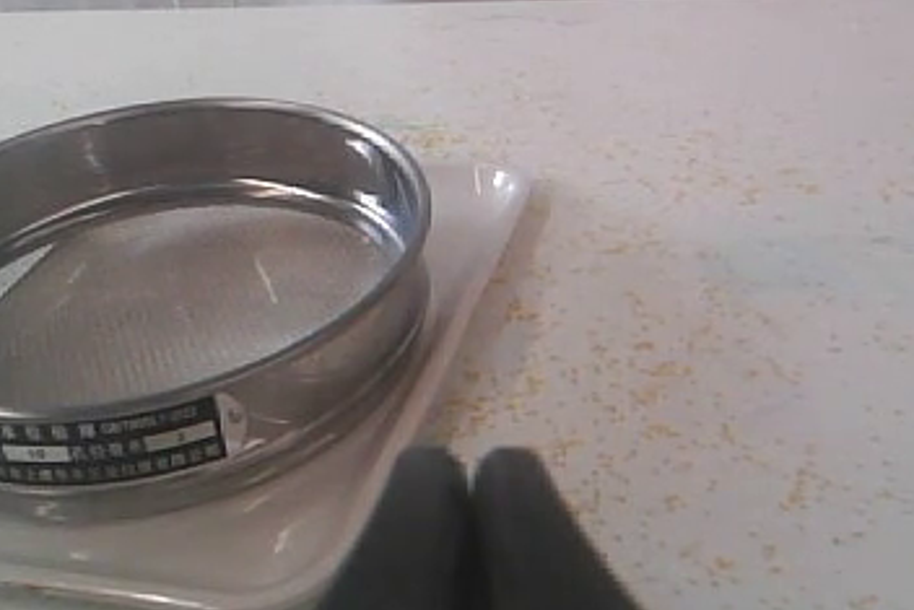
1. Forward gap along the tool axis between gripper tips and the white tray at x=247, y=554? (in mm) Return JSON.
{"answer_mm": 218}
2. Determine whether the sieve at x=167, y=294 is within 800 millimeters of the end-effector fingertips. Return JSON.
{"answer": true}
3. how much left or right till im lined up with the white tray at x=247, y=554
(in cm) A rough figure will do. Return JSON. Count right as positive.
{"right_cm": -6}
